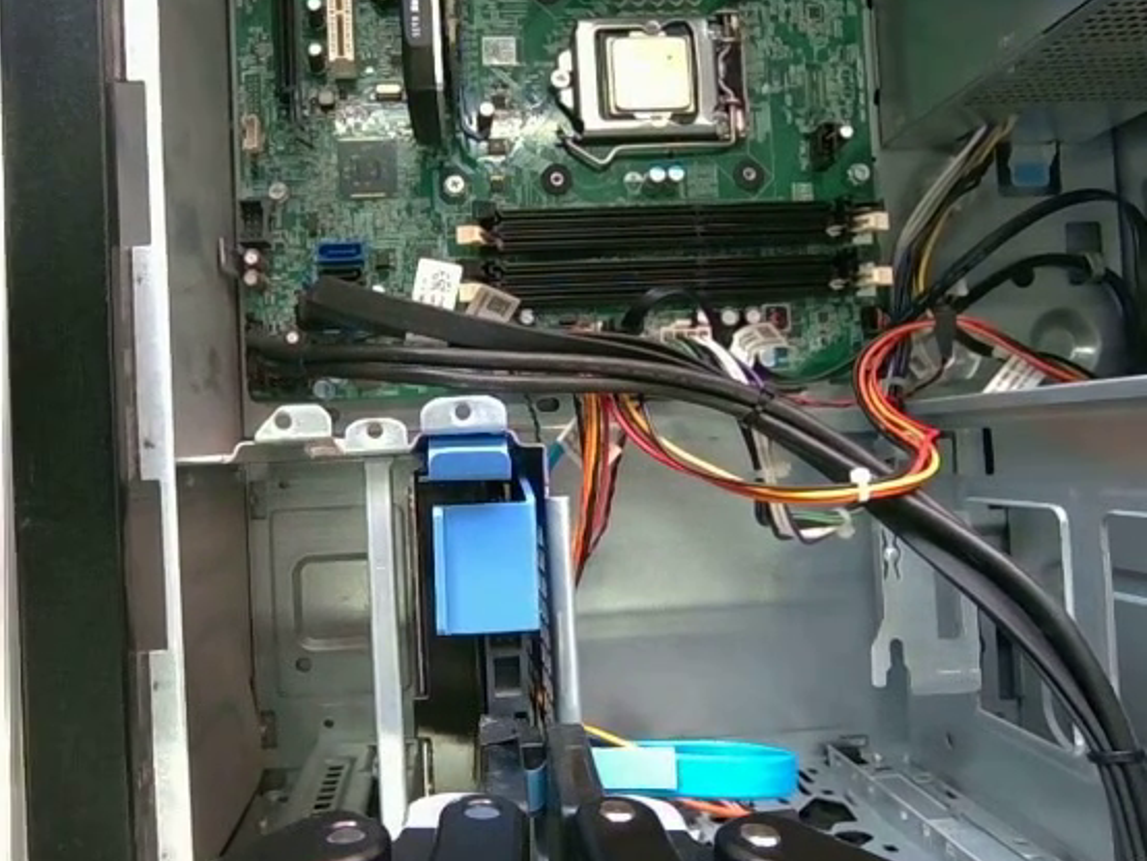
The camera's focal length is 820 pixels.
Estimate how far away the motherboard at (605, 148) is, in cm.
31.8
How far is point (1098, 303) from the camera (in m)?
0.33
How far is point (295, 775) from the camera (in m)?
0.31
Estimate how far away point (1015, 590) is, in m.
0.21
